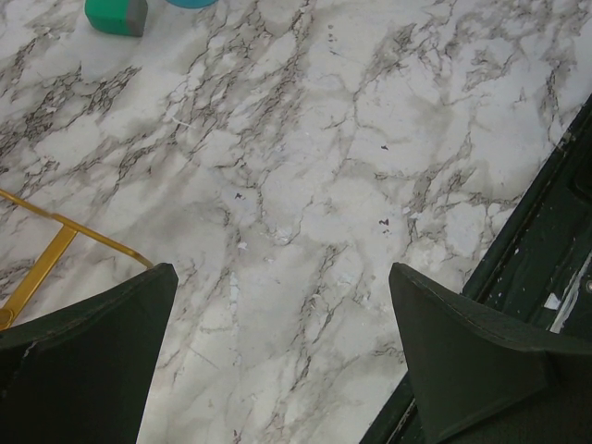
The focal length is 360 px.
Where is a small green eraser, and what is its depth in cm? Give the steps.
Pixel: (122, 18)
Edges: (88, 18), (145, 18)
Apparent span = 145 - 88 = 57 px
Physical span ~ 5.3 cm
Depth = focal length * physical span / apparent span = 360 * 5.3 / 57 = 33.5 cm
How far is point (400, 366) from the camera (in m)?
0.304
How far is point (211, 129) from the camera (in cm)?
35.0
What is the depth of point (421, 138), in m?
0.373
